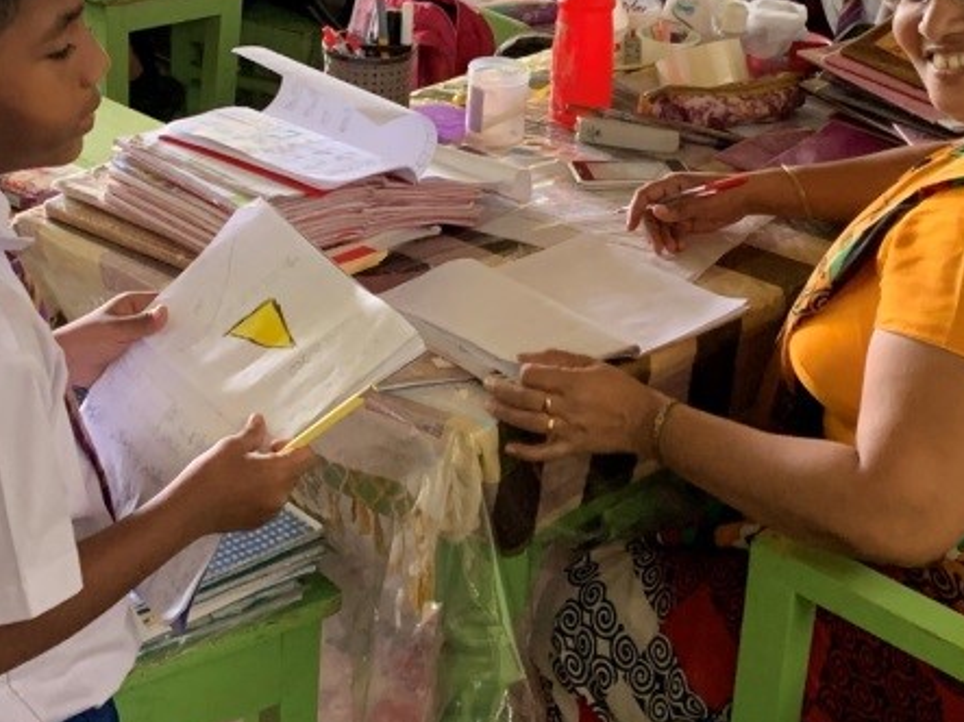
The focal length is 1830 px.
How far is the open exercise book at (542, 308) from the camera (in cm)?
180.7
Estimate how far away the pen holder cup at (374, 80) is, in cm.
228.9
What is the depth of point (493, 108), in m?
2.240
